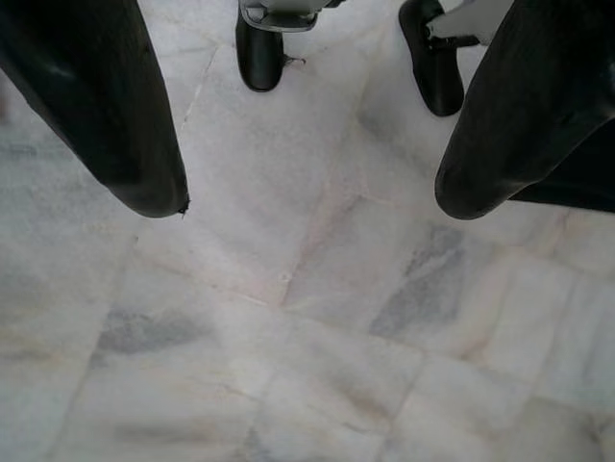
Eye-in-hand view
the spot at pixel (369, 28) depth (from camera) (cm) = 59.4
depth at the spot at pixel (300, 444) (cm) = 74.3
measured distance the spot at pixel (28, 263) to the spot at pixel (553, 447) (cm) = 112.3
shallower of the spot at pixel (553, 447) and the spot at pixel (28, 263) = spot at pixel (28, 263)
